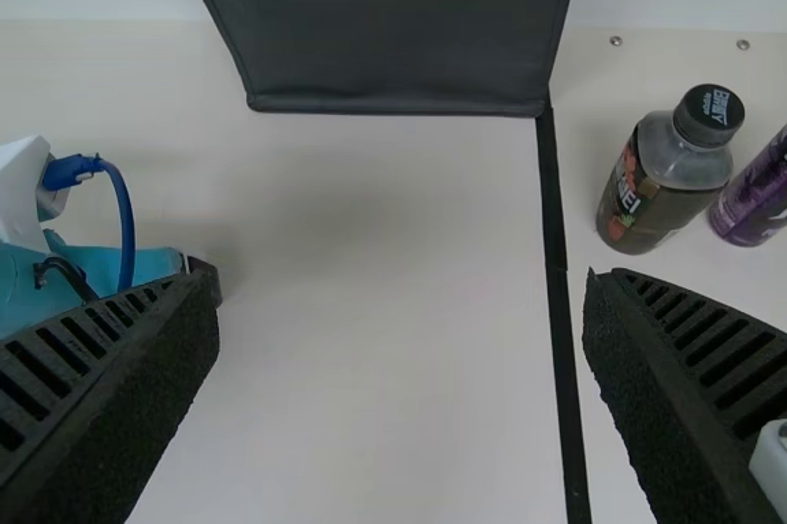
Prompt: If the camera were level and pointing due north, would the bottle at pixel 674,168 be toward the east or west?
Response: East

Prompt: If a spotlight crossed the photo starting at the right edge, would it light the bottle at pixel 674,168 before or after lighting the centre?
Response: Before

